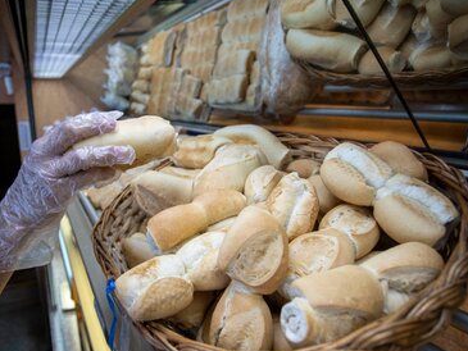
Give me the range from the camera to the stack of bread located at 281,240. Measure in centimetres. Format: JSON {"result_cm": 49.6}
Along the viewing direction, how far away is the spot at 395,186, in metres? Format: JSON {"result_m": 0.528}
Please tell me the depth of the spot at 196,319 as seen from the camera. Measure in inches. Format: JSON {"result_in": 21.5}
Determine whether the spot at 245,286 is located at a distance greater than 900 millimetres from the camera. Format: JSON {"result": false}
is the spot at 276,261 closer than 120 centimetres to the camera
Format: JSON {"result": true}
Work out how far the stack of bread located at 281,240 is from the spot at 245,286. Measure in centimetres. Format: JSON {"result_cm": 6.3}
